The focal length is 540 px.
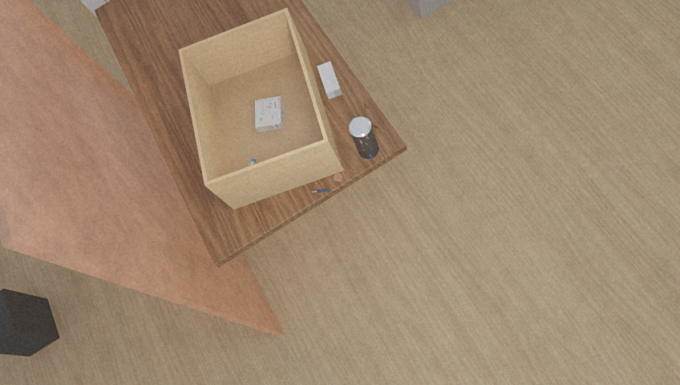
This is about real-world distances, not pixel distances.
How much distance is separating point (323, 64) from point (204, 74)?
0.334m

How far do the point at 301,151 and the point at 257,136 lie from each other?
0.908ft

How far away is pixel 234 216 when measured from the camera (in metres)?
1.374

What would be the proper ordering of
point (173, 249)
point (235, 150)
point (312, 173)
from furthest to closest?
point (173, 249)
point (235, 150)
point (312, 173)

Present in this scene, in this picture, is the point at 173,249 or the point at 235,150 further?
the point at 173,249

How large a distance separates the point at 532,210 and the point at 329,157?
117.9cm

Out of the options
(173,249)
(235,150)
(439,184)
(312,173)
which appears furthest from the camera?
(439,184)

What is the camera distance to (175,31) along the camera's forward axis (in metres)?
1.635

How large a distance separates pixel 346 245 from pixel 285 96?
0.934m

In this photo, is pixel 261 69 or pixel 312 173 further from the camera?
pixel 261 69

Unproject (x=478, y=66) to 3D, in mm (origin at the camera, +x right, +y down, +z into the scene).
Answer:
(618, -565, 2408)

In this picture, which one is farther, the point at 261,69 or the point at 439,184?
the point at 439,184

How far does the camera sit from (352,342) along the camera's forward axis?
2.104 m

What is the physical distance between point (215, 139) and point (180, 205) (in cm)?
53.3

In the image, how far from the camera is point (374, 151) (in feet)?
4.323

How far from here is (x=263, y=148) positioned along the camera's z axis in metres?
1.422

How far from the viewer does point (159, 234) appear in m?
1.497

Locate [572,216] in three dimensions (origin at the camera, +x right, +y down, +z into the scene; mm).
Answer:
(905, 95, 2092)

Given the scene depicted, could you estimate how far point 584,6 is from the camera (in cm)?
240.0

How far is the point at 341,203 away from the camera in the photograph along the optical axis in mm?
2317

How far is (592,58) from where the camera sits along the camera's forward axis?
7.565ft

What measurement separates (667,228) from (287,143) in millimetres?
1504

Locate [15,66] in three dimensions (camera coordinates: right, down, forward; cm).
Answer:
(-75.8, -29.5, 125.9)
